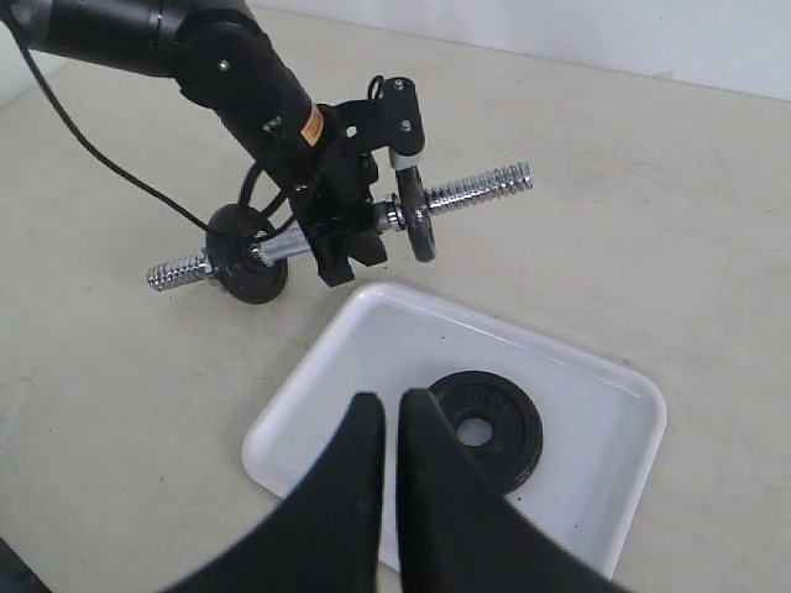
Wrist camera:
How far forward until the jaws are level with the white tray at pixel (397, 339) (cm)? Digits only. 35.1
Tool tip moves 10cm along its heading. Still short of the black disc at pixel (471, 395) afterwards? Reply YES or NO. YES.
gripper has to go left to reach the black disc at pixel (471, 395)? Reply YES or NO. NO.
What's the horizontal offset of the white tray at pixel (397, 339) from the tool tip in this view (cm)? 0.8 to the right
